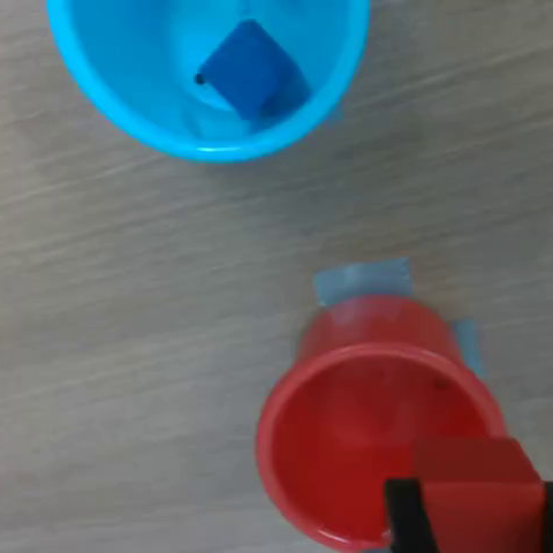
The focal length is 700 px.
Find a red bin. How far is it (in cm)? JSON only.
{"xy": [379, 380], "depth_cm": 33.0}
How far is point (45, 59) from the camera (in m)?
0.30
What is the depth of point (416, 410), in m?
0.33
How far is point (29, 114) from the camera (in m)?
0.31
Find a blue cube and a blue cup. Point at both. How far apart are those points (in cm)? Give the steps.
Blue cube: at (249, 69), depth ≈ 26.8 cm
Blue cup: at (134, 54), depth ≈ 25.7 cm
Difference across the image ≈ 4.0 cm
Depth difference = 26.8 − 25.7 = 1.1 cm
Total distance = √(difference across the image² + depth difference²) = √(4.0² + 1.1²) = 4.1 cm
